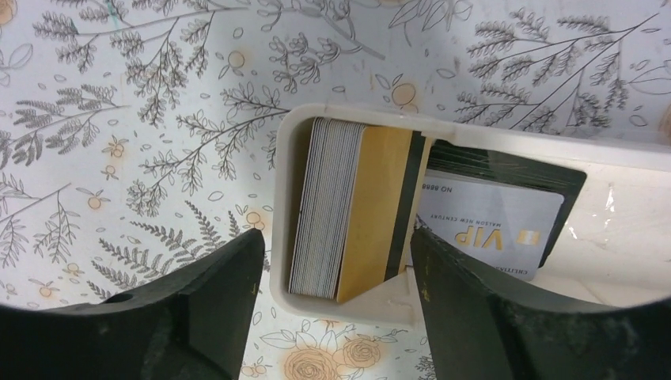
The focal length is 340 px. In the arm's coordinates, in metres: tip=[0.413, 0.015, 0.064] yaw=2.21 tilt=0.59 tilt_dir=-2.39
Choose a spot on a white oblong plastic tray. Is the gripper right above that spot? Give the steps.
White oblong plastic tray: at (607, 267)
Where the gripper would land: (337, 233)
Gap right in the picture: about 0.161 m
Gap up in the picture: about -0.044 m
Picture right, in the arm's axes = (cos(yaw), sin(yaw)) = (cos(2.21), sin(2.21)) = (-0.597, 0.803)
Picture up, in the arm's axes = (-sin(yaw), cos(yaw)) = (-0.803, -0.597)
Move = gap right * picture right + gap up * picture up = 0.161 * (-0.597, 0.803) + (-0.044) * (-0.803, -0.597) = (-0.061, 0.156) m
Goal = tip + move = (0.413, 0.015) + (-0.061, 0.156) = (0.352, 0.171) m
Length of the move = sqrt((-0.061)^2 + 0.156^2) = 0.168 m
Lined up (within 0.02 m)? 0.168 >= 0.02, so no
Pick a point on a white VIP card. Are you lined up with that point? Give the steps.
White VIP card: at (492, 218)
Where the gripper would land: (337, 233)
Gap right in the picture: about 0.081 m
Gap up in the picture: about -0.007 m (measured parallel to the ground, though from here the point appears above the landing spot)
Picture right, in the arm's axes = (cos(yaw), sin(yaw)) = (cos(2.21), sin(2.21)) = (-0.597, 0.803)
Picture up, in the arm's axes = (-sin(yaw), cos(yaw)) = (-0.803, -0.597)
Move = gap right * picture right + gap up * picture up = 0.081 * (-0.597, 0.803) + (-0.007) * (-0.803, -0.597) = (-0.043, 0.069) m
Goal = tip + move = (0.413, 0.015) + (-0.043, 0.069) = (0.370, 0.084) m
Length of the move = sqrt((-0.043)^2 + 0.069^2) = 0.081 m
Lined up (within 0.02 m)? 0.081 >= 0.02, so no
